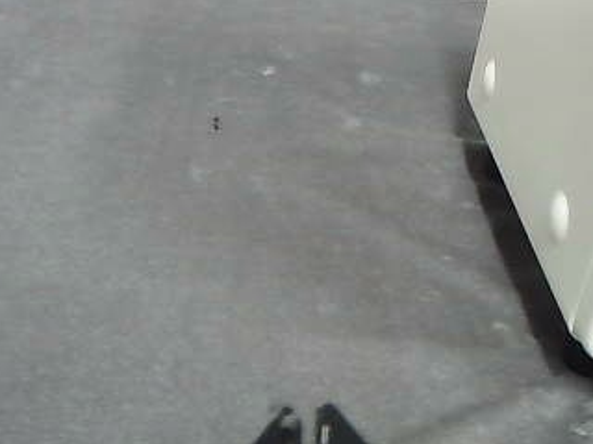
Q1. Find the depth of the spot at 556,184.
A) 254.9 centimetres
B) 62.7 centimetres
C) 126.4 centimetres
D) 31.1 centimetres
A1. D

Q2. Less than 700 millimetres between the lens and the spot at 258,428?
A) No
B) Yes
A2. B

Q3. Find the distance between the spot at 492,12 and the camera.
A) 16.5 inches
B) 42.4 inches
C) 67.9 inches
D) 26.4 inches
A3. A

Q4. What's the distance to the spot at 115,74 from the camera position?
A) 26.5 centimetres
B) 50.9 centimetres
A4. B

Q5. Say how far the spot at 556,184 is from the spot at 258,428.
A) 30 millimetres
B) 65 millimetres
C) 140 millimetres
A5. C

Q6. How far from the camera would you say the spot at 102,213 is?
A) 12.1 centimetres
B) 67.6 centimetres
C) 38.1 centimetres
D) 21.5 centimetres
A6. C

